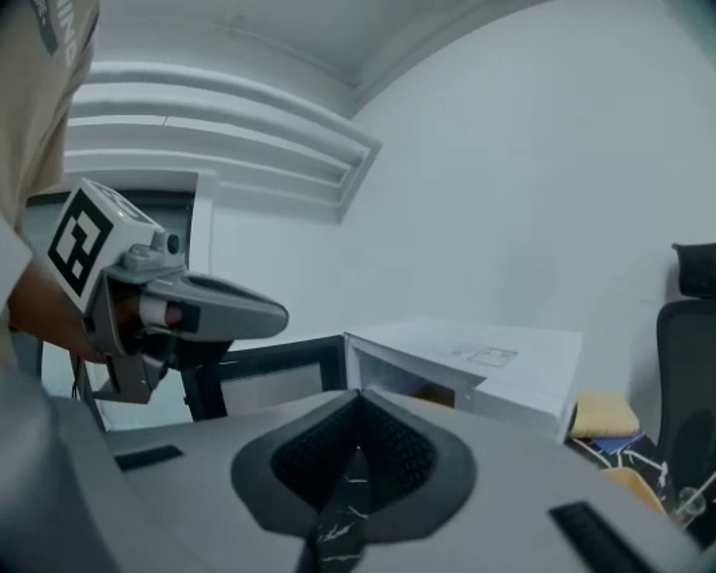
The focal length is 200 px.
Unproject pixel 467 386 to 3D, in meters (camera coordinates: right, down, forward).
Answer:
(0.126, 0.115, 0.201)

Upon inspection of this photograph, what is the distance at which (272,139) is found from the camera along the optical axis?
111.1 centimetres

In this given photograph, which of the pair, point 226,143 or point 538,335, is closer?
point 538,335

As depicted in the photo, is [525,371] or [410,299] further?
[410,299]

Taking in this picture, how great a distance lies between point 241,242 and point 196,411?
3.541ft

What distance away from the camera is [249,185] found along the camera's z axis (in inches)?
46.04

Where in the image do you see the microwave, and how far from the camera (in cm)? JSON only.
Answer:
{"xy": [467, 355], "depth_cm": 25.3}

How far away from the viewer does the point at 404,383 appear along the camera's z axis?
1.802 feet

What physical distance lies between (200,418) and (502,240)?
103.2cm

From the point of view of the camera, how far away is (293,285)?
1.329 metres

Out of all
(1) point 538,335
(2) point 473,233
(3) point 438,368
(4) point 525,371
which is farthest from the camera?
(2) point 473,233

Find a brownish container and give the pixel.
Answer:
[436,400]

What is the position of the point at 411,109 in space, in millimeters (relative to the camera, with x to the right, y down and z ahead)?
(313, -1055, 950)

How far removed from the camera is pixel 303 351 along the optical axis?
0.419 metres

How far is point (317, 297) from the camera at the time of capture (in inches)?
55.91

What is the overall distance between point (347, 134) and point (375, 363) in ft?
4.101

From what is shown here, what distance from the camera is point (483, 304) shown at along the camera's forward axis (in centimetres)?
72.9

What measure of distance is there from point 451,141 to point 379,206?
0.547m

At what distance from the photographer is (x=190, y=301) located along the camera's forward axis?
107 millimetres
